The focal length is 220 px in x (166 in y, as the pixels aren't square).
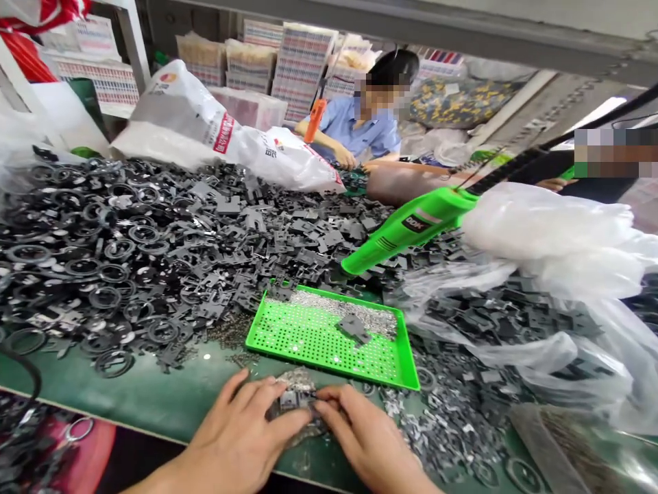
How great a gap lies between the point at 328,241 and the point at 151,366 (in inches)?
14.78

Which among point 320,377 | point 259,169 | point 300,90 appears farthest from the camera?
point 300,90

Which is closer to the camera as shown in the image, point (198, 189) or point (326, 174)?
point (198, 189)

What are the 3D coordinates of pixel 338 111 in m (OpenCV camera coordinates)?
(0.035, -0.814, 1.009)

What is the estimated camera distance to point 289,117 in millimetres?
3802

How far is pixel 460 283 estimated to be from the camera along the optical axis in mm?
457

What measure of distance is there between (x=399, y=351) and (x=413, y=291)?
0.13 metres

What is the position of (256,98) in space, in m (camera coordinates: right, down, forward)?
(-0.562, -1.554, 1.575)

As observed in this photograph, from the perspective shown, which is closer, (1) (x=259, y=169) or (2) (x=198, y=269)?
(2) (x=198, y=269)

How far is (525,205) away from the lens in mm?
505

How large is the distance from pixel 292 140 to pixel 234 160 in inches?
13.77

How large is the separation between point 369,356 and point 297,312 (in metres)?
0.14

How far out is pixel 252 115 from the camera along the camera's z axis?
1689mm

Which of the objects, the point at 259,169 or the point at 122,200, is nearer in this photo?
the point at 122,200

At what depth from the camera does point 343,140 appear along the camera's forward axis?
113.5 centimetres

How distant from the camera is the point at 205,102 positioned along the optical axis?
463 millimetres

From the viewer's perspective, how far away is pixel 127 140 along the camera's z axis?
1.176ft

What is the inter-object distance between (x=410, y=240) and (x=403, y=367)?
0.29 meters

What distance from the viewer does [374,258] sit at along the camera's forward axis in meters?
0.26

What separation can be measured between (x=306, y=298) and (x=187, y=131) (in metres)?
0.54

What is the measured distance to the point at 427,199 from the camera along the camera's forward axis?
0.662 feet

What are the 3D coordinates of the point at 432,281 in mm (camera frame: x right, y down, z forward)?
(175, 83, 462)

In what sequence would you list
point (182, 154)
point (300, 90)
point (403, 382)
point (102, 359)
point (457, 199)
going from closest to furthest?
point (457, 199) → point (102, 359) → point (403, 382) → point (182, 154) → point (300, 90)
